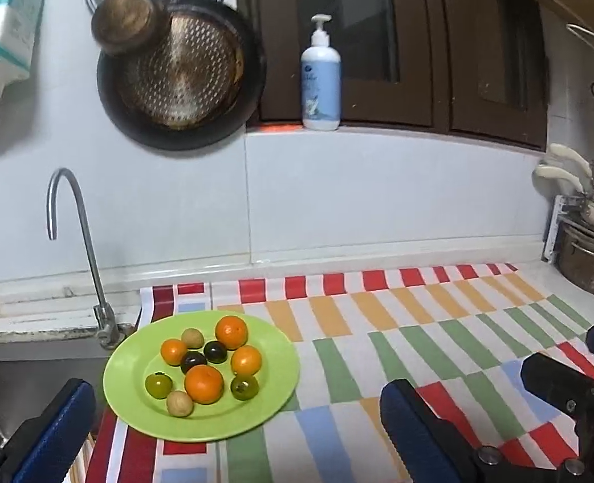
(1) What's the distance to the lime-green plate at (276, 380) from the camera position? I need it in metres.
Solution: Approximately 0.347 m.
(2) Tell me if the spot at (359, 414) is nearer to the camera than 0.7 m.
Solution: yes
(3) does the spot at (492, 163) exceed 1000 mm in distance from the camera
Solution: no
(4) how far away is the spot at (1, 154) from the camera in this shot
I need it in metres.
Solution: Roughly 0.381 m.
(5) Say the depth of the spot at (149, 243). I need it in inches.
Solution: About 19.7 in.
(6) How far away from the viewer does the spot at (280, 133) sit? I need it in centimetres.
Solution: It's 49.7 cm away.
